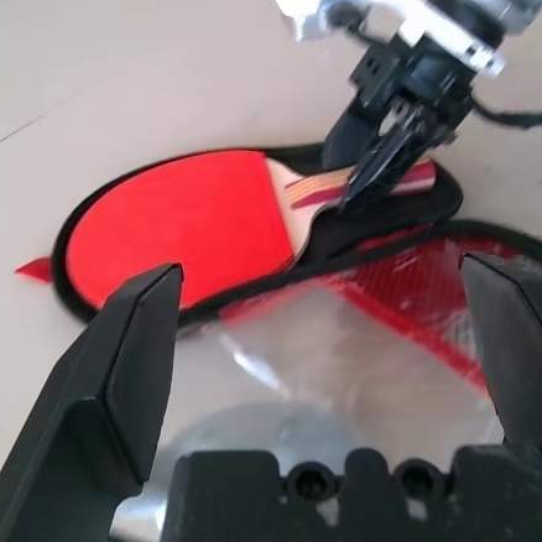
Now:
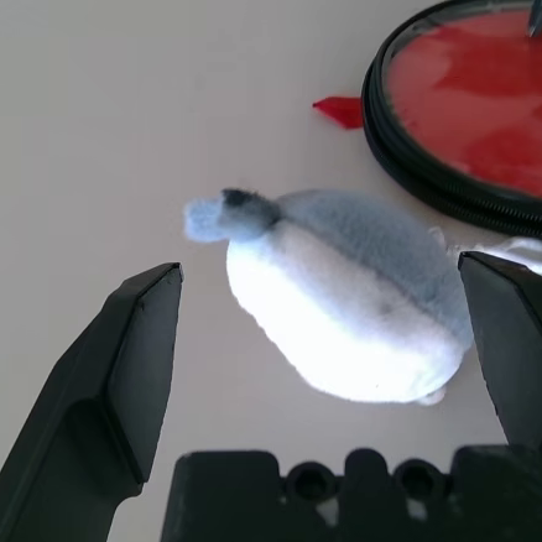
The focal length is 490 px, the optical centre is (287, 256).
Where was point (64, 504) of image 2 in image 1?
on the gripper
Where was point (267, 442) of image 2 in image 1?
out of view
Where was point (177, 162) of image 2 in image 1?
hidden
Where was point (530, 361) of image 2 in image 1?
on the gripper
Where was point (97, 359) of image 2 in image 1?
on the gripper
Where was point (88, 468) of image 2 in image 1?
on the gripper
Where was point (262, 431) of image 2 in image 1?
out of view
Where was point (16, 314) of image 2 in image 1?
out of view
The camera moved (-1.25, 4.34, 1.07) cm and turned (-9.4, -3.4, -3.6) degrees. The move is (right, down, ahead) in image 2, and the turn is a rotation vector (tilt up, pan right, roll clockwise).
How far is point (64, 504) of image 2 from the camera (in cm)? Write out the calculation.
In image 1: it moves with the camera, so can't triangulate
Depth by eye ~ 7.0 cm
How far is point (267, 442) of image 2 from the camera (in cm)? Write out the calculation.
In image 1: out of view, so can't triangulate
Depth by eye ~ 18.6 cm
